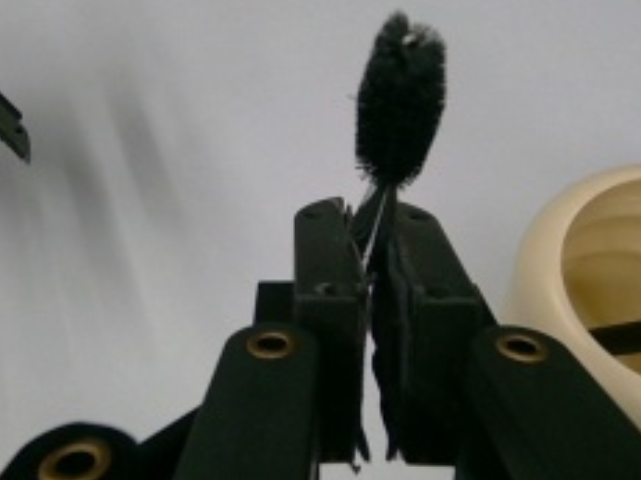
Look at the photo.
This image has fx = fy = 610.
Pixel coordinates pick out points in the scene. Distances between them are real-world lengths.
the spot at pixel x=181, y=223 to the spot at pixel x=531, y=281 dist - 21.8 cm.
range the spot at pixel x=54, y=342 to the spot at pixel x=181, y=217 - 10.0 cm.
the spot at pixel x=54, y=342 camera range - 33.5 cm.
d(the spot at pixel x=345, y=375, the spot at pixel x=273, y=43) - 37.8 cm.
